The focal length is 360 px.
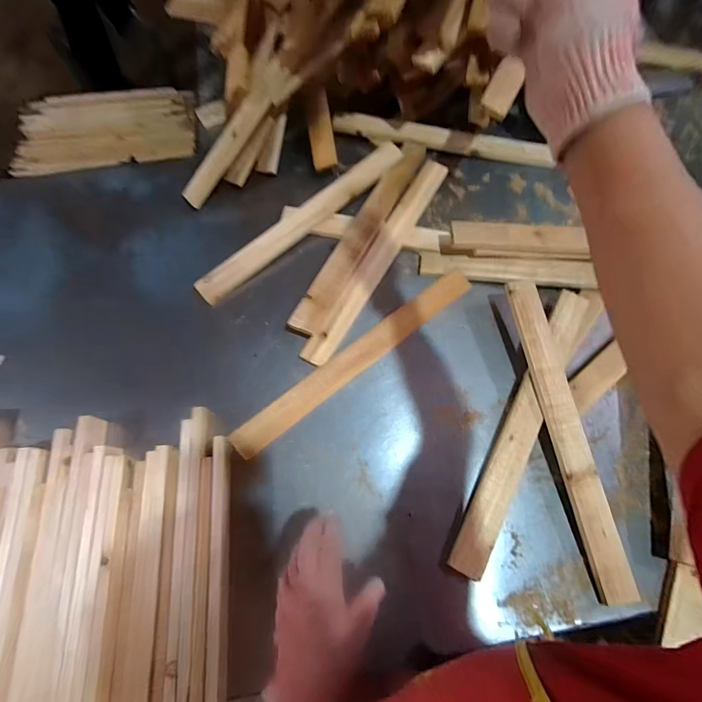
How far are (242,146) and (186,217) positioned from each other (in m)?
0.191

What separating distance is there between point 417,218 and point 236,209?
40.4cm

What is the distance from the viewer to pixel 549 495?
584 mm

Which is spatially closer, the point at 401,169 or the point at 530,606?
the point at 530,606

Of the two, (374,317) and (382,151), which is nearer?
(374,317)

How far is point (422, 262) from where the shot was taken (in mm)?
724

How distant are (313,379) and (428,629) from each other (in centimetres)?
39.5

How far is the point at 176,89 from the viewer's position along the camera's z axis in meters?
1.205

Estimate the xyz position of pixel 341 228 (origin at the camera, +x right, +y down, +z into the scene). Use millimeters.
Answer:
(-19, -250, 743)

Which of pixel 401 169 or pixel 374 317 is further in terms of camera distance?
pixel 401 169

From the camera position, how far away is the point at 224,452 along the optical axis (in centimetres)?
56.1

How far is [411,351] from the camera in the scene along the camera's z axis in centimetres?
65.2

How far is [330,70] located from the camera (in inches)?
28.94

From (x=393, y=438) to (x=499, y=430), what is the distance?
18.0cm

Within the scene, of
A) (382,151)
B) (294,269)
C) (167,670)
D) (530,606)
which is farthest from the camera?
(382,151)

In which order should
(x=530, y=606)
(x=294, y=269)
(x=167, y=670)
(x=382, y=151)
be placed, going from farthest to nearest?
(x=382, y=151), (x=294, y=269), (x=530, y=606), (x=167, y=670)

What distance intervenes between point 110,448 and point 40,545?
150mm

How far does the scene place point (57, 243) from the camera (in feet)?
2.581

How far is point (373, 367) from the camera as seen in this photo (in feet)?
2.065

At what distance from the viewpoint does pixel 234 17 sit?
72.4 cm

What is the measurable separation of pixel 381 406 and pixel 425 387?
0.086 m

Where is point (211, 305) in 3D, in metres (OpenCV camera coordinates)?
(-0.267, -0.087, 0.698)

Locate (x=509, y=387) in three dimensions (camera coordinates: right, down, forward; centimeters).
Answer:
(28.4, 6.6, 65.1)
